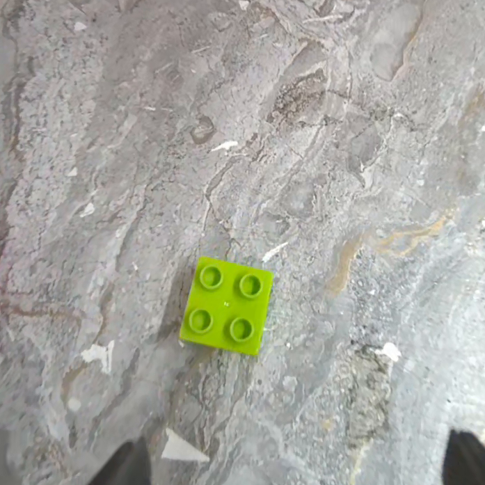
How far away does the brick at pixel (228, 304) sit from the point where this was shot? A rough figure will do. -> Approximately 19 centimeters.
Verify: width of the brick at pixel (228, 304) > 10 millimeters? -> Yes.
